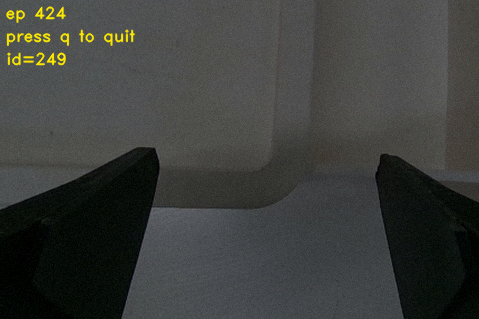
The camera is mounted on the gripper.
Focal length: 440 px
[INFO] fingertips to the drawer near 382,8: 7 inches.
